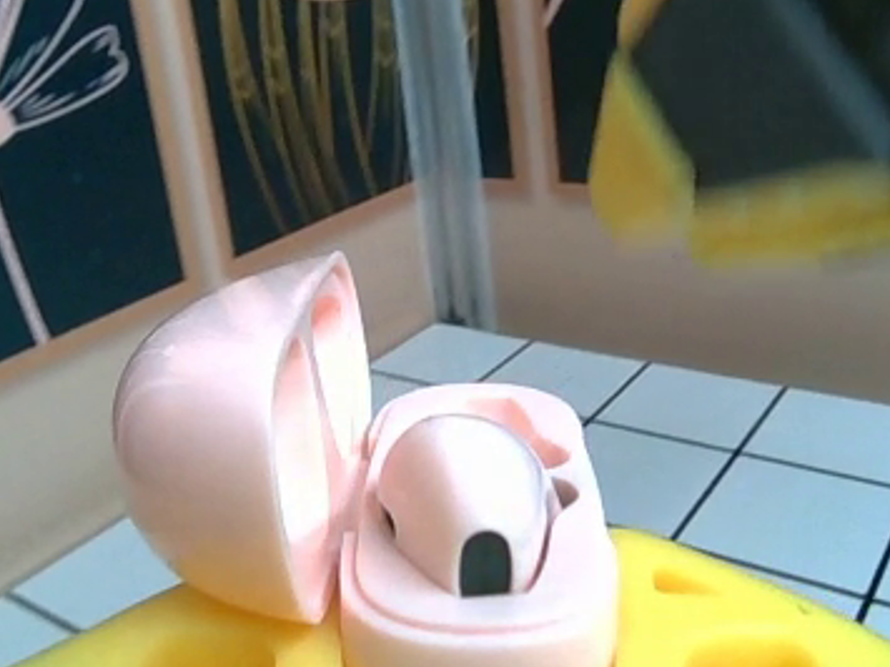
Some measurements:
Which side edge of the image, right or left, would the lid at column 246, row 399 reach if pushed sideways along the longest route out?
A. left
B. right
B
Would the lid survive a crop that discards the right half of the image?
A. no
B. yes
B
